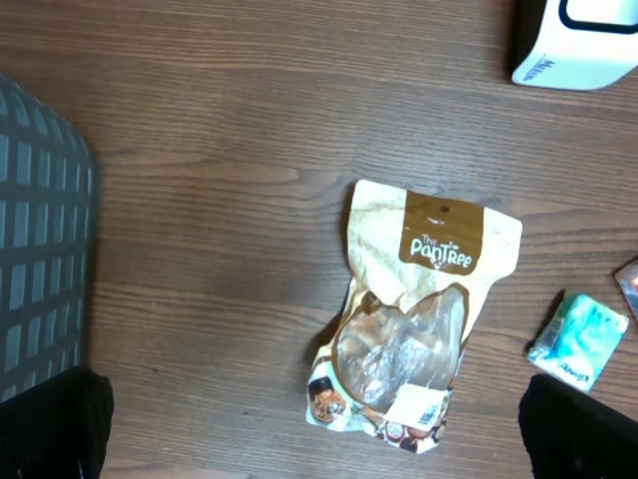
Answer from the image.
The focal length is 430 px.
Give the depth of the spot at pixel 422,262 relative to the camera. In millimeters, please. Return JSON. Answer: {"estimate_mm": 356}
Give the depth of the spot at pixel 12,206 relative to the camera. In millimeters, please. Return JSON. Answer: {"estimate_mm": 243}
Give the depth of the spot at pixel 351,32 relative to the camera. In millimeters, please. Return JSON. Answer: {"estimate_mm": 391}
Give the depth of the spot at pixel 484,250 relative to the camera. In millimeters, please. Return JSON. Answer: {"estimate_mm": 362}
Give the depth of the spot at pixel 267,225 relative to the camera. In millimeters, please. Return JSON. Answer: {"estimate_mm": 393}
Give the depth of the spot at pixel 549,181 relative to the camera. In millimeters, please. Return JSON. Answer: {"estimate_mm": 401}
